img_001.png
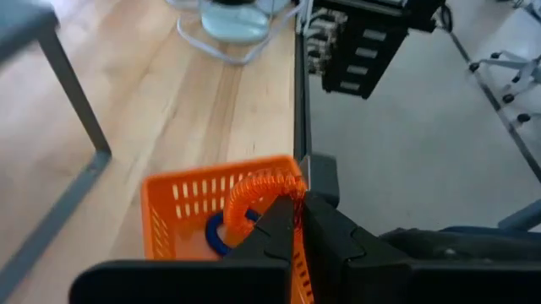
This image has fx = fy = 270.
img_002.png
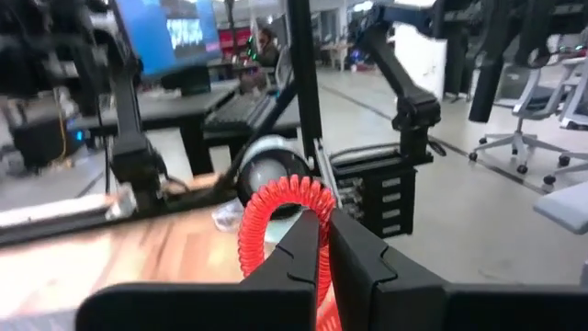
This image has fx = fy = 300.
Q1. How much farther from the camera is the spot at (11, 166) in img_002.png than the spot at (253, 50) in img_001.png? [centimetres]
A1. 341.2 cm

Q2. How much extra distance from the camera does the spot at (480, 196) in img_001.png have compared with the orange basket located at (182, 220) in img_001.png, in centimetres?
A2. 110.6 cm

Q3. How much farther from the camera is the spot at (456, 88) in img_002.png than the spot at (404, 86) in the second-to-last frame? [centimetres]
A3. 218.2 cm

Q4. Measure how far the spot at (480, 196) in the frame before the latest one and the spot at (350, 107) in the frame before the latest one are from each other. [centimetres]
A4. 77.7 cm

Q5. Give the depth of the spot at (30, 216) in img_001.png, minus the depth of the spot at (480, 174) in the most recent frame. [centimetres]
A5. -192.1 cm

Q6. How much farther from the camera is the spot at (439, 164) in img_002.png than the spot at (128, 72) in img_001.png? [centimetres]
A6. 203.1 cm

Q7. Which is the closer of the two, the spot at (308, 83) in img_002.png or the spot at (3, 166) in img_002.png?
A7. the spot at (308, 83) in img_002.png

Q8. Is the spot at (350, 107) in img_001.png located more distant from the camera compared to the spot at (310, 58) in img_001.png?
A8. yes

